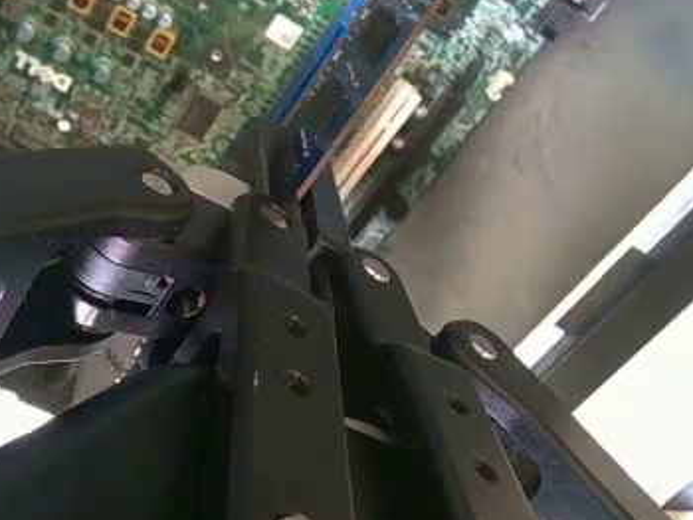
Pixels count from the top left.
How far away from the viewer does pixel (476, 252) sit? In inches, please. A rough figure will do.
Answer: Roughly 13 in.
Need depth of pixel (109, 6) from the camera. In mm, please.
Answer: Roughly 312 mm.
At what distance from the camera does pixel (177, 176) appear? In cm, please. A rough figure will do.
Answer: Roughly 12 cm.
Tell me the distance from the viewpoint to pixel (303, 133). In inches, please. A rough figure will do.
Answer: Roughly 6 in.
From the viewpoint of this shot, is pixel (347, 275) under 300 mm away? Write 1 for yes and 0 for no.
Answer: 1
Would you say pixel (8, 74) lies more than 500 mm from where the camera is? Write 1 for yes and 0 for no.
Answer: 0
